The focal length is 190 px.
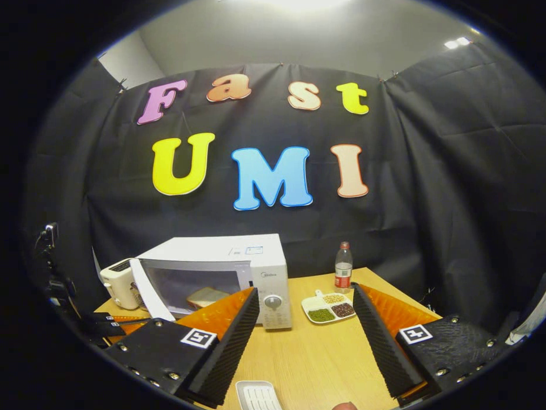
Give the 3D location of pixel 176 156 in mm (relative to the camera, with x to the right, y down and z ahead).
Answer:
(-463, -254, 779)

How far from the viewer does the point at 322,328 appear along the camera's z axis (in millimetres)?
401

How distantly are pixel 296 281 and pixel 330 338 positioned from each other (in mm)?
385

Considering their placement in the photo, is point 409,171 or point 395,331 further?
point 409,171

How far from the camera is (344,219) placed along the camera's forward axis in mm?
823

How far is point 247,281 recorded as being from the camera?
41.1cm

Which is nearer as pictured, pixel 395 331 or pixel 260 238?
pixel 395 331

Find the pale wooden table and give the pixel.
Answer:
(312, 359)

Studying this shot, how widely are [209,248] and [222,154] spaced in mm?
486

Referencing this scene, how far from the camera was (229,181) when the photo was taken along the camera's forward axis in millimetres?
799

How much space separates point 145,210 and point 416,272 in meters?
1.452

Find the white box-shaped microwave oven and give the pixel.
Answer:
(230,271)

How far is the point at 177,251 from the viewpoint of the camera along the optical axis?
0.504 meters

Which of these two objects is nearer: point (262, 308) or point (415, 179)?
point (262, 308)

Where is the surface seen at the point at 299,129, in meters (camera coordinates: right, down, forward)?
(0.118, -0.416, 0.836)

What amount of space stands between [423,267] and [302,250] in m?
0.707

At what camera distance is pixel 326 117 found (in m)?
0.847

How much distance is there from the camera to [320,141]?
2.755 feet

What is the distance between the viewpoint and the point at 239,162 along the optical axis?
807mm
